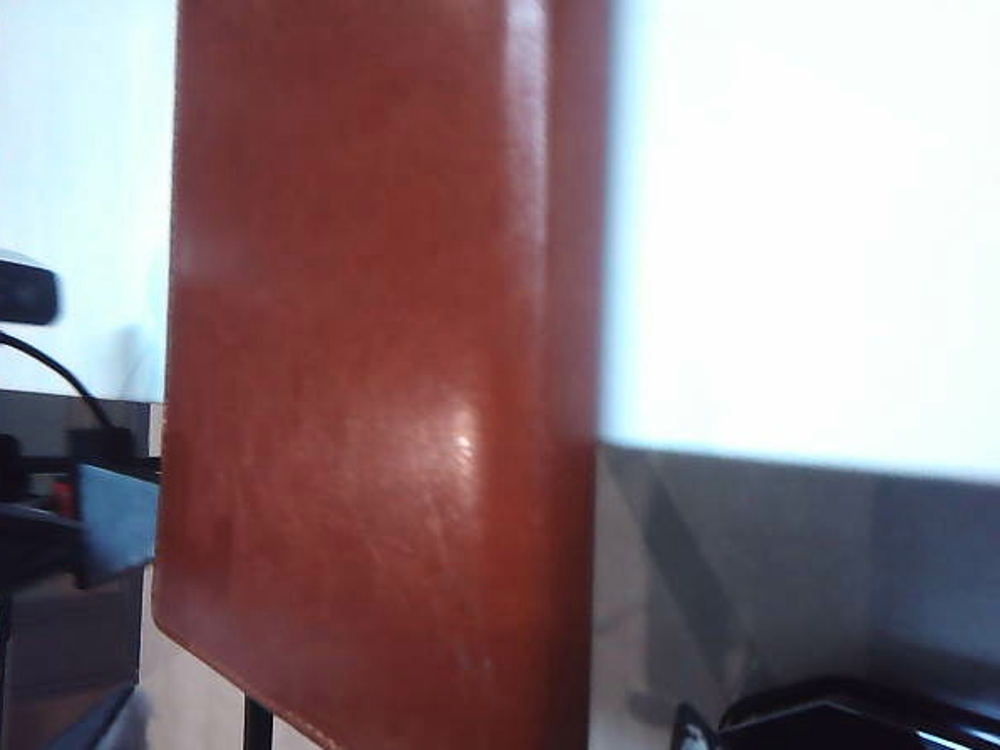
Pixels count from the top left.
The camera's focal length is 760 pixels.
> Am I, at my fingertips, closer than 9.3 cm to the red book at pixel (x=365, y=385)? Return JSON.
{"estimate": true}
